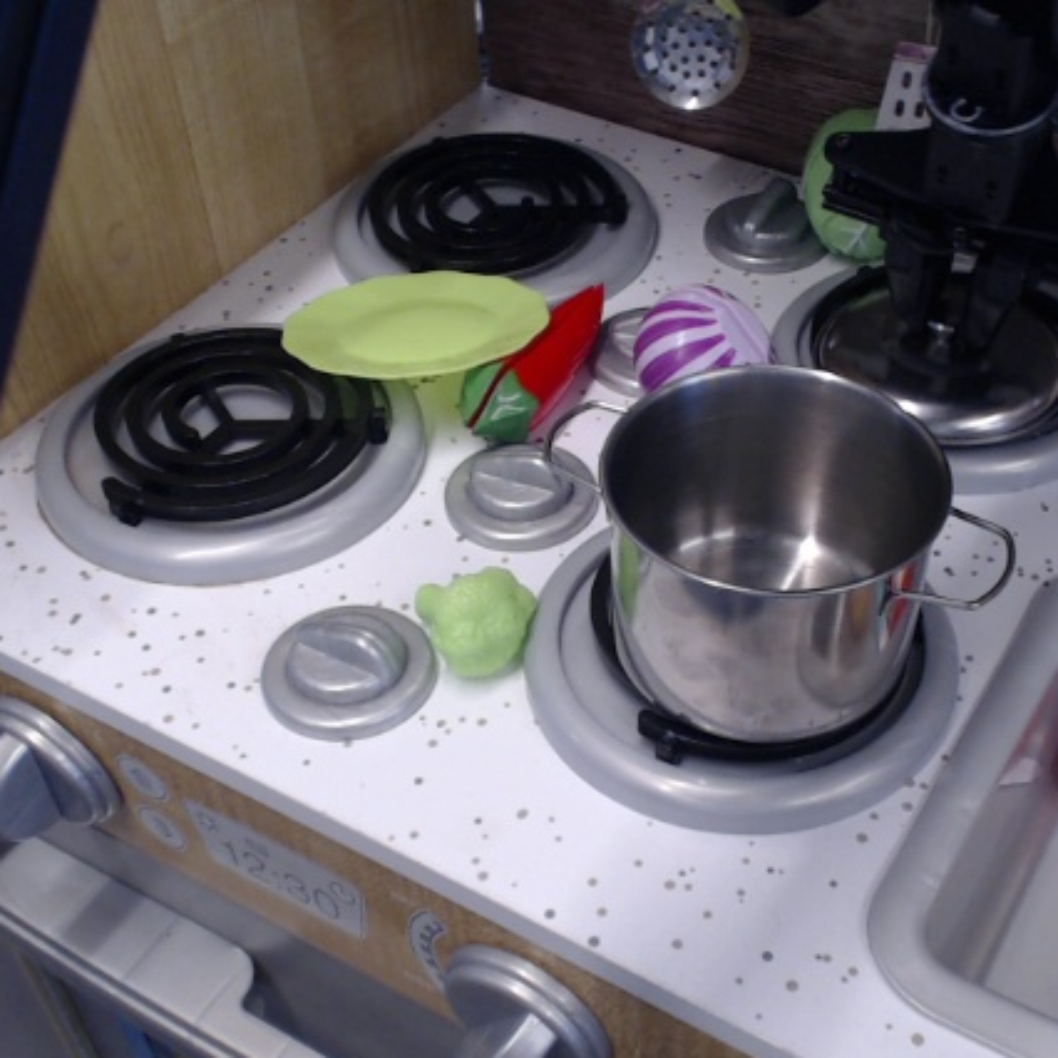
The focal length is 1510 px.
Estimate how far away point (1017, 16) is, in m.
0.414
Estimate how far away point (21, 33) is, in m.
0.156
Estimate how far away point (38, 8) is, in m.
0.157
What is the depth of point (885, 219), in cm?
51.8
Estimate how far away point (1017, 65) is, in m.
0.425
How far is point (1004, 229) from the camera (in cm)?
50.3
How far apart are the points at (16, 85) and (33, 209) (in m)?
0.014
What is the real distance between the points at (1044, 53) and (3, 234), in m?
0.340
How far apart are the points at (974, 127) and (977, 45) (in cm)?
2.3
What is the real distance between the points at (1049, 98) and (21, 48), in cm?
35.1
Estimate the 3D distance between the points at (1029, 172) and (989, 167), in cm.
2.8
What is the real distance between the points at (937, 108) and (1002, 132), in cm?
2.1
